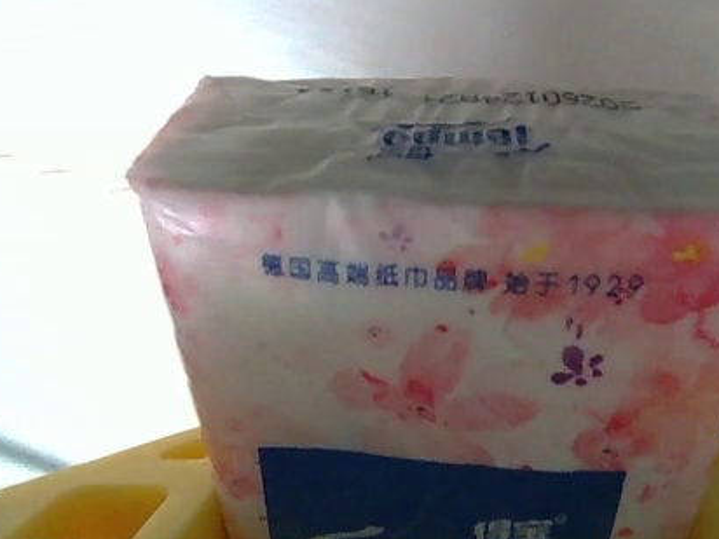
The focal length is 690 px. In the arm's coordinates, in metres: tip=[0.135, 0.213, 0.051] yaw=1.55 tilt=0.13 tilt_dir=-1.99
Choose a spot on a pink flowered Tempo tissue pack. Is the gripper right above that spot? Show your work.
Pink flowered Tempo tissue pack: pixel (466, 293)
Where the gripper would land: (482, 285)
Gap right in the picture ≈ 0.003 m
Gap up in the picture ≈ 0.042 m
Picture right, in the arm's axes = (cos(yaw), sin(yaw)) = (cos(1.55), sin(1.55)) = (0.021, 1.000)
Picture up, in the arm's axes = (-sin(yaw), cos(yaw)) = (-1.000, 0.021)
Move = gap right × picture right + gap up × picture up = 0.003 × (0.021, 1.000) + 0.042 × (-1.000, 0.021) = (-0.042, 0.004) m
Target = tip + move = (0.135, 0.213) + (-0.042, 0.004) = (0.093, 0.217) m
Distance to move = √((-0.042)² + 0.004²) = 0.042 m
Lined up (within 0.02 m)? 0.042 ≥ 0.02, so no
